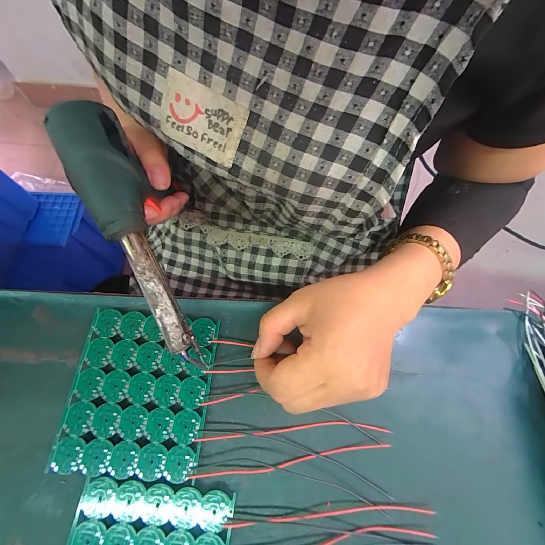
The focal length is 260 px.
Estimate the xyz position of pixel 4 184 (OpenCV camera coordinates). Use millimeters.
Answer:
(-698, -228, 686)

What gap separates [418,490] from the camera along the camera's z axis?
182mm

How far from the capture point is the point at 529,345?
22.4 centimetres

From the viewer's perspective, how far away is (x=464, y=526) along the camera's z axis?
0.178 m

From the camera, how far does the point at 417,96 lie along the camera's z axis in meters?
0.129

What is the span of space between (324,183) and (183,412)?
0.603 ft

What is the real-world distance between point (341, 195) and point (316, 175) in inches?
0.91

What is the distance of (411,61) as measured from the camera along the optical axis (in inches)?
4.92

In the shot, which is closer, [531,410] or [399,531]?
[399,531]

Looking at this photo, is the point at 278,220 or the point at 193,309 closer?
the point at 193,309

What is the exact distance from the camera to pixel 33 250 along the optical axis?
75.9 centimetres

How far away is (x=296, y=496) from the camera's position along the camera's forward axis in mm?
180

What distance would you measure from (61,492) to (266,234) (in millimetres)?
256

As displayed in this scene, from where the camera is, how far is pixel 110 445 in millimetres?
177

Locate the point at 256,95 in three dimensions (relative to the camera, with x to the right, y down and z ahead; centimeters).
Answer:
(-0.9, -10.7, 15.9)

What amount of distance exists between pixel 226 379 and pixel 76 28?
0.880 ft

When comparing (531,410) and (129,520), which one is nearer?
(129,520)

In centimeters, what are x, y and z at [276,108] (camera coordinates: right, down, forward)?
(0.2, -9.9, 15.9)

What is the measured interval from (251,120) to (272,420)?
0.682ft

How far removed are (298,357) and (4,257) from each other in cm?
91.8

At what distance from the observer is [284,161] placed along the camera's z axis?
0.166 meters

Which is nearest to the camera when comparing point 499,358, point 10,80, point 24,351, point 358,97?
point 358,97

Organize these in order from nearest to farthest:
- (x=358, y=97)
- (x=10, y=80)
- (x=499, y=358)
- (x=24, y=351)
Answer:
(x=358, y=97) → (x=24, y=351) → (x=499, y=358) → (x=10, y=80)
